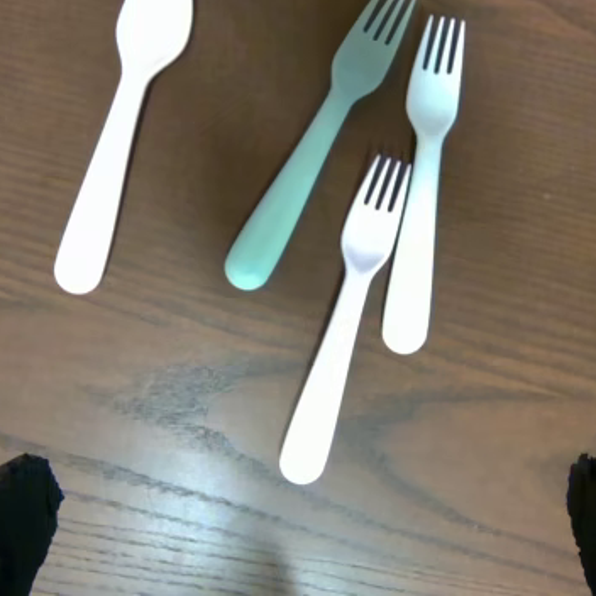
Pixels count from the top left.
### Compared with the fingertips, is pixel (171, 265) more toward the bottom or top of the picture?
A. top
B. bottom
A. top

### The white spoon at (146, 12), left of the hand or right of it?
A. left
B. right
A. left

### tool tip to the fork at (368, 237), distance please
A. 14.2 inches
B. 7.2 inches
B. 7.2 inches

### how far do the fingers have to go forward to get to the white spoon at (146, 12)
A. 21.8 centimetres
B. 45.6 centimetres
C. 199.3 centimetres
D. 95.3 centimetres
A. 21.8 centimetres

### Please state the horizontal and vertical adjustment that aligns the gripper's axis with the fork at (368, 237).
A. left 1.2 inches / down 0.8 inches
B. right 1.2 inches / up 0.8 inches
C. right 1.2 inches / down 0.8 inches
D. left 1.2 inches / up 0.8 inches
C. right 1.2 inches / down 0.8 inches

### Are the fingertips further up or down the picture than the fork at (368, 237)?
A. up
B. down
B. down

